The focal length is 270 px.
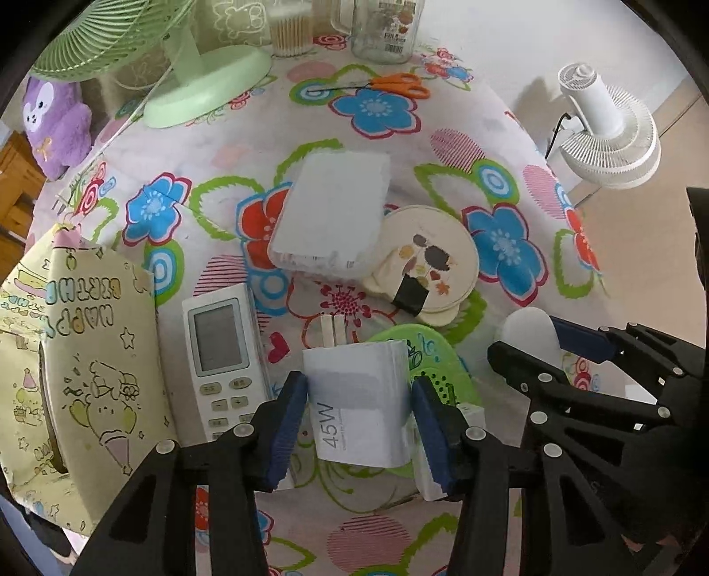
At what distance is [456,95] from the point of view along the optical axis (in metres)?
0.222

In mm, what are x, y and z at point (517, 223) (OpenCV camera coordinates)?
(132, -71, 188)

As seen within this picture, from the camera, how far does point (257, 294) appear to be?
0.163 metres

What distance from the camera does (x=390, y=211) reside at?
18.1 cm

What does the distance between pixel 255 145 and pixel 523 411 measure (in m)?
0.295

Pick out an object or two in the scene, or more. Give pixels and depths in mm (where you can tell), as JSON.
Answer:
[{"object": "purple plush", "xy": [53, 119]}, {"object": "white fan", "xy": [607, 129]}, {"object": "white remote", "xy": [223, 363], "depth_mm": 136}, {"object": "green fan", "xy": [204, 84]}, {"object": "glass jar", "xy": [385, 31]}, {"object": "printed paper bag", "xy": [75, 380]}]

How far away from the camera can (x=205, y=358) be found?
0.136 m

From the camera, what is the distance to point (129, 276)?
0.420ft

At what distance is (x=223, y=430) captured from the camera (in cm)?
12.8

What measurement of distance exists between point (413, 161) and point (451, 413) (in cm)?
18.8

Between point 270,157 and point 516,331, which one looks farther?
point 270,157

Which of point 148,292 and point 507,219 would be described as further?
point 507,219

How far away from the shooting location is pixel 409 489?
5.68 inches

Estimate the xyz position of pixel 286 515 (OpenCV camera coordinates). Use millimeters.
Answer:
(-46, 134, 136)

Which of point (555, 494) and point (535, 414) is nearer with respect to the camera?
point (555, 494)

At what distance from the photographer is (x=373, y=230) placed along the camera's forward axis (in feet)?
0.473

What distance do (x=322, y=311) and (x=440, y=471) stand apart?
115 mm

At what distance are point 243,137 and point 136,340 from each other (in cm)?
18.7
